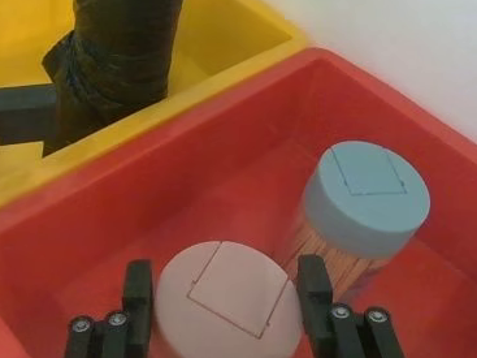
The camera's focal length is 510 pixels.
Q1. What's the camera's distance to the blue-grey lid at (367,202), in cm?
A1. 20 centimetres

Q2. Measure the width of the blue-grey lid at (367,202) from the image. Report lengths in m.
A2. 0.05 metres

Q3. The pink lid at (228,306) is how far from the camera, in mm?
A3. 155 millimetres

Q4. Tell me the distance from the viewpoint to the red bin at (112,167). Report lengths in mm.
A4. 206 millimetres

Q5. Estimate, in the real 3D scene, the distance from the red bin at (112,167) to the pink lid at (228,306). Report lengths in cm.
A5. 8 centimetres

